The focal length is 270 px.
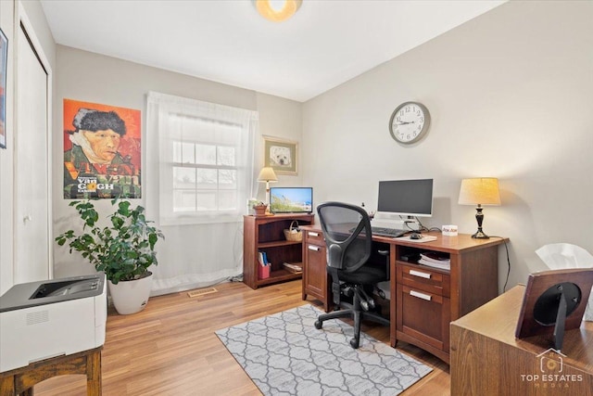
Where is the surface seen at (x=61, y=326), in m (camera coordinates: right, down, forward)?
(-0.88, 0.48, 1.03)

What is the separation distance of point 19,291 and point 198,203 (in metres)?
2.10

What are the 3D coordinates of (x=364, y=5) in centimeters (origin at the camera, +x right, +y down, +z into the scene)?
(50, -143, 204)

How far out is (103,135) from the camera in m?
2.74

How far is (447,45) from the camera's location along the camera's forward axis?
238cm

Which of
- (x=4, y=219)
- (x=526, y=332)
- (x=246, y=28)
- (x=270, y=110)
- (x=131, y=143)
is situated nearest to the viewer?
(x=526, y=332)

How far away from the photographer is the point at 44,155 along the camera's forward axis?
222 centimetres

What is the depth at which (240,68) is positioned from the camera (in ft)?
9.96

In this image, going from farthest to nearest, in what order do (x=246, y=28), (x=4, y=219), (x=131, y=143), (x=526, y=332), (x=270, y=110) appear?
1. (x=270, y=110)
2. (x=131, y=143)
3. (x=246, y=28)
4. (x=4, y=219)
5. (x=526, y=332)

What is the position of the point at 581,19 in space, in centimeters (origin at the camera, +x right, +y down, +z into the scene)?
(177, -111, 171)

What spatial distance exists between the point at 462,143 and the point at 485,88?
0.43 m

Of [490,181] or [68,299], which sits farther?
[490,181]

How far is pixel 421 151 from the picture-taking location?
2574 mm

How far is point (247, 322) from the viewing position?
2.40 metres

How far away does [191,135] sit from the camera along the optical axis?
320 centimetres

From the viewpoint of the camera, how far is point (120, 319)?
2.46 meters

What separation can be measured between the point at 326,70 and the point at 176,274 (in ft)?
9.35

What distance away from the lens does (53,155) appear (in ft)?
8.21

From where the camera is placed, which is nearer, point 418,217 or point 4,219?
point 4,219

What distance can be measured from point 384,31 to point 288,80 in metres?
1.30

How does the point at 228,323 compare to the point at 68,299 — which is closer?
the point at 68,299

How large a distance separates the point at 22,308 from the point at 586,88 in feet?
10.0

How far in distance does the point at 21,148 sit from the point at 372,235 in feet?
7.68
